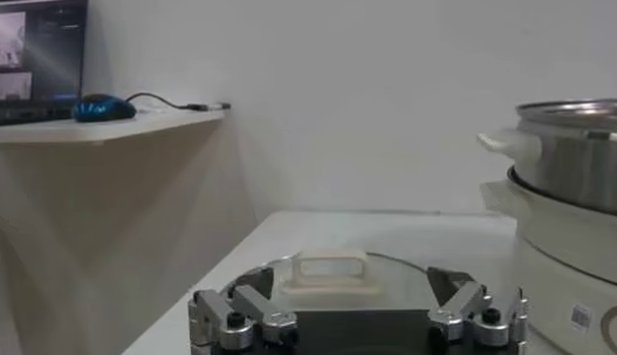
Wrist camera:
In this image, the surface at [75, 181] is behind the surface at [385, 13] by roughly 23.6 centimetres.
